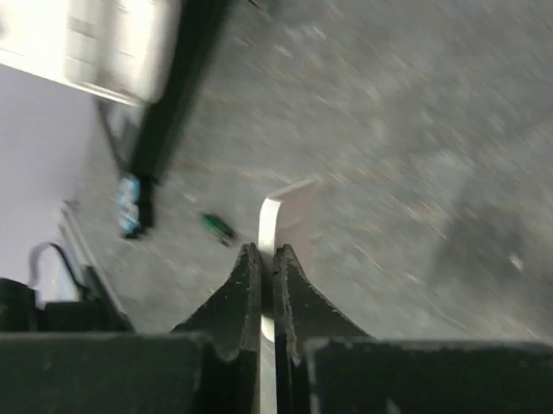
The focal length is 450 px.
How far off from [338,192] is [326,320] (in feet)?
0.507

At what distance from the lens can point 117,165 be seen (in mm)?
425

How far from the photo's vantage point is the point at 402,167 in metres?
0.204

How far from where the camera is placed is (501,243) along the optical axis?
16.6cm

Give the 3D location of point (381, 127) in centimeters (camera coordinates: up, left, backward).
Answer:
(3.8, -5.1, -21.6)

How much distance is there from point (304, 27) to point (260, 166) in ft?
0.297

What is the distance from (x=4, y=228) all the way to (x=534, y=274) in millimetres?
776

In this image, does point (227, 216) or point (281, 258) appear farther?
point (227, 216)

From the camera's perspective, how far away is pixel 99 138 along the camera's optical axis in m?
0.624

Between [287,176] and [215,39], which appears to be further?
[215,39]

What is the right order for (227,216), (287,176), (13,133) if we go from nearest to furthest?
1. (287,176)
2. (227,216)
3. (13,133)

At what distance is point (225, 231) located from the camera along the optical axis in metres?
0.319

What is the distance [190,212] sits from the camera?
1.236 feet

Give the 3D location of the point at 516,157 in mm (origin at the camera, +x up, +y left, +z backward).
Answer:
(18, -88, -164)

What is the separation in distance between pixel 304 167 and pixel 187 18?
0.167m

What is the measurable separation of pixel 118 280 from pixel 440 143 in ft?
1.376

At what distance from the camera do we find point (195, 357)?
0.036m

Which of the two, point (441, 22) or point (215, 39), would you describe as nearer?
point (441, 22)

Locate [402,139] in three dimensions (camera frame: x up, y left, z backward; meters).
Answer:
(0.031, -0.058, -0.206)

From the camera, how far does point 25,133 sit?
691 mm

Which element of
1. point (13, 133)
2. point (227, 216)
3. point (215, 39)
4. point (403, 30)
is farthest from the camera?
point (13, 133)

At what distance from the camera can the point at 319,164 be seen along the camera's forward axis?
0.823 ft
